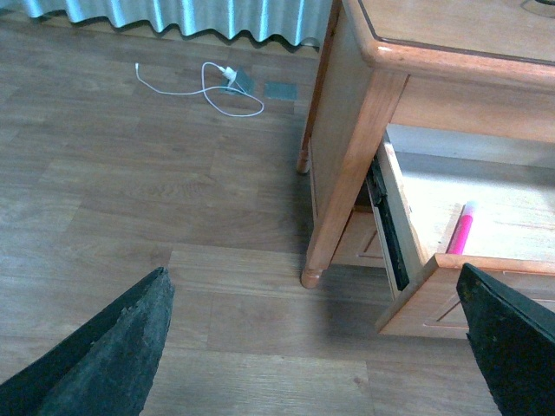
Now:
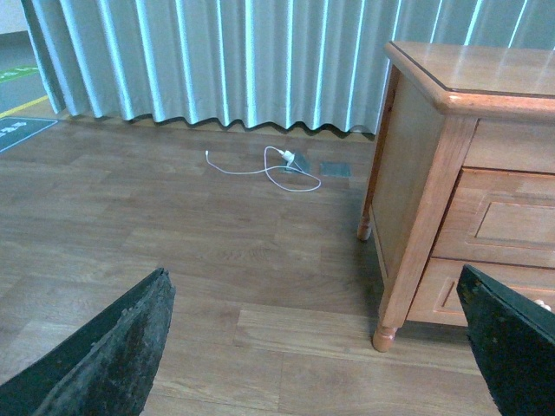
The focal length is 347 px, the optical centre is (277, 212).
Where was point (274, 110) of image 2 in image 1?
[215, 15]
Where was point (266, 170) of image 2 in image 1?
[204, 90]
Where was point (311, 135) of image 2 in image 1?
[258, 47]
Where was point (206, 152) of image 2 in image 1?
[137, 64]
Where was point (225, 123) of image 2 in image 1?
[158, 28]
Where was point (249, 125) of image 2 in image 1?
[186, 32]
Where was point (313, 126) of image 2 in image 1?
[259, 38]
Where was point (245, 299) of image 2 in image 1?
[177, 238]
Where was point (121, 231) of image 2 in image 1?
[37, 163]
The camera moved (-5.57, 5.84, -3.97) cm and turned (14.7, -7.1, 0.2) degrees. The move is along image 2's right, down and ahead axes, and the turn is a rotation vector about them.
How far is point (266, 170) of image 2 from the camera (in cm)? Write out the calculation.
In image 1: (204, 90)
Lens distortion: small
With the camera's turn undone = (204, 90) rotated by (-14.7, 7.1, -0.2) degrees = (251, 185)
Shift in x = 251 - 266 = -15 px
Pixels from centre = 251 - 277 = -26 px
Depth = (focal length · move right - pixels from centre · move ahead) / shift = (347 · (-5.57) - (-26) · (-3.97)) / (-15) = (-1932.79 - 103.22) / (-15) = -2036.01 / (-15) = 135.7 cm
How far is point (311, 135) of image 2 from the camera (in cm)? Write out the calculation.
In image 1: (258, 47)
Lens distortion: small
With the camera's turn undone = (258, 47) rotated by (-14.7, 7.1, -0.2) degrees = (301, 146)
Shift in y = 146 - 135 = 11 px
Pixels from centre = 146 - 212 = -66 px
Depth = (focal length · move down - pixels from centre · move ahead) / shift = (347 · 5.84 - (-66) · (-3.97)) / 11 = (2026.48 - 262.02) / 11 = 1764.46 / 11 = 160.4 cm
